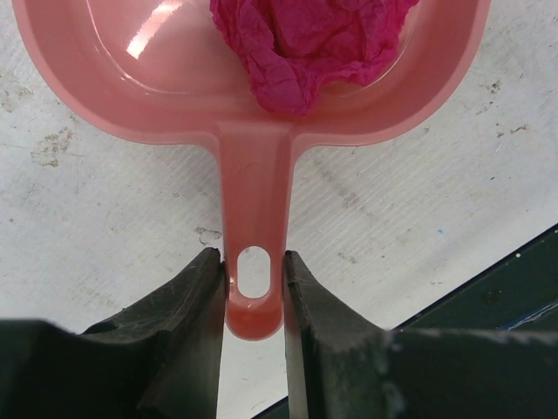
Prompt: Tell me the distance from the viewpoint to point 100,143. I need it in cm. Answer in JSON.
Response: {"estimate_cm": 15.7}

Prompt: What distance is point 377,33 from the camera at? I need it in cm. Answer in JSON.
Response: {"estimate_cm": 12.5}

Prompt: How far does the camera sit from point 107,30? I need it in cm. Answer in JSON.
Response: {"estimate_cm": 13.2}

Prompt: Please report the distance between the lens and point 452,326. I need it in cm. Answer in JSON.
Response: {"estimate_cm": 26.6}

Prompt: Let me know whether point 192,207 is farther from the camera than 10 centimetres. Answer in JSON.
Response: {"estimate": true}

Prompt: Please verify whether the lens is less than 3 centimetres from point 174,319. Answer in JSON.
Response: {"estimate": false}

